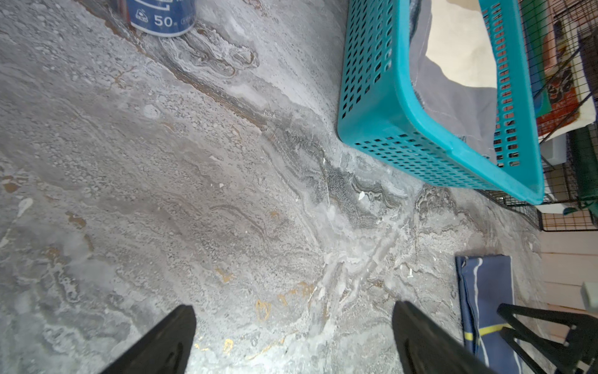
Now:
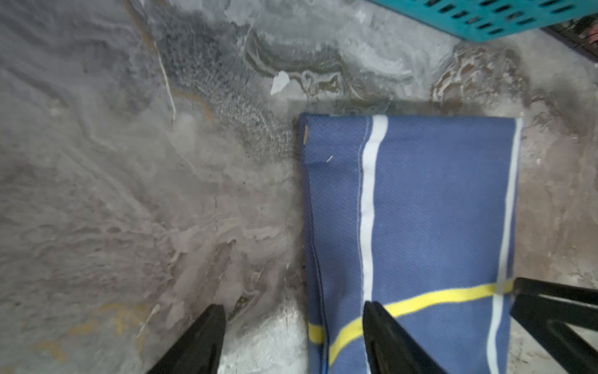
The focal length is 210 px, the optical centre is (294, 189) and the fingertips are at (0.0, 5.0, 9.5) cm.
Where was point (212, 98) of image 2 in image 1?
[340, 200]
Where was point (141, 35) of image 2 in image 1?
[322, 175]
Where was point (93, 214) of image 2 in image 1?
[302, 241]
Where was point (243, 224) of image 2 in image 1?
[347, 255]
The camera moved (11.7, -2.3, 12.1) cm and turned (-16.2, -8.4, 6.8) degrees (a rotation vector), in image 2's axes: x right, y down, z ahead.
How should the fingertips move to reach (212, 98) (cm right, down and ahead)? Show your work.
In image 1: (340, 200)
Lens distortion: small
With the camera's turn undone = (340, 200) rotated by (16.2, 8.4, -6.8) degrees = (373, 131)
Parallax in x = 373 - 212 = 161 px
Pixels from centre = 373 - 294 = 79 px
Depth = (focal length × move right - pixels from centre × move ahead) / parallax = (210 × 11.7 - 79 × 12.1) / 161 = (2457 - 955.9) / 161 = 1501.1 / 161 = 9.3 cm
Right of the camera ≈ -3.7 cm
Down from the camera ≈ -3.8 cm
Offset = (right, down, depth) - fingertips = (-3.7, -3.8, 9.3) - (0.0, 5.0, 9.5) = (-3.7, -8.8, -0.2) cm
If I closed now, would that point be between the fingertips? no
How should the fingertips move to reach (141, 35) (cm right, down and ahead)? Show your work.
In image 1: (322, 175)
Lens distortion: small
With the camera's turn undone = (322, 175) rotated by (16.2, 8.4, -6.8) degrees = (351, 105)
Parallax in x = 351 - 141 = 210 px
Pixels from centre = 351 - 294 = 57 px
Depth = (focal length × move right - pixels from centre × move ahead) / parallax = (210 × 11.7 - 57 × 12.1) / 210 = (2457 - 689.7) / 210 = 1767.3 / 210 = 8.4 cm
Right of the camera ≈ -6.2 cm
Down from the camera ≈ -5.8 cm
Offset = (right, down, depth) - fingertips = (-6.2, -5.8, 8.4) - (0.0, 5.0, 9.5) = (-6.2, -10.8, -1.1) cm
If I closed now, would that point be between the fingertips? no
